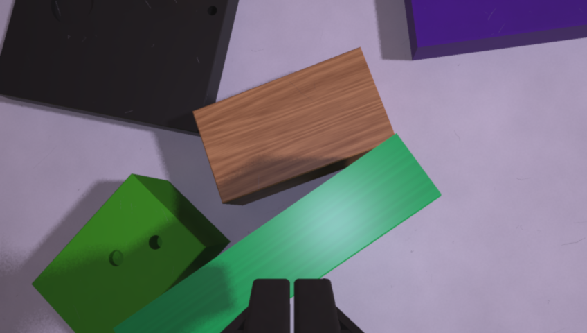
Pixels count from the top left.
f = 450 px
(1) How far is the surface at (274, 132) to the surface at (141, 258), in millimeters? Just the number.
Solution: 92
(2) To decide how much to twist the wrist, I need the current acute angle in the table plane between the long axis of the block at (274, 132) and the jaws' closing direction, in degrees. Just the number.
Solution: 19
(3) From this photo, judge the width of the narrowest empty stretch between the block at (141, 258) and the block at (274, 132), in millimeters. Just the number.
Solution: 21
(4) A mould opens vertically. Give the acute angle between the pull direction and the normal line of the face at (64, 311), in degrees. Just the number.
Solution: 0
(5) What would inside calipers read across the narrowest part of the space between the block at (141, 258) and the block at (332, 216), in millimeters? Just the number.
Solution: 7
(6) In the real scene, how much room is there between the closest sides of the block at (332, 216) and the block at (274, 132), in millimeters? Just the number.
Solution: 6
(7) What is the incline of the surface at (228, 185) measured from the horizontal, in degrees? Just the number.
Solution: 0
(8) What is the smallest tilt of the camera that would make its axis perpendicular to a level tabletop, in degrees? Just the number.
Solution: 9
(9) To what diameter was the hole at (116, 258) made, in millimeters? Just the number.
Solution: 8
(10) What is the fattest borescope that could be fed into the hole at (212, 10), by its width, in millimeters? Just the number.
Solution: 6
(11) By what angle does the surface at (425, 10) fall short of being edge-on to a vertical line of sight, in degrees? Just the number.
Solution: 90
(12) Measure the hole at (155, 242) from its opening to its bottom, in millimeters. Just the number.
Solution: 10
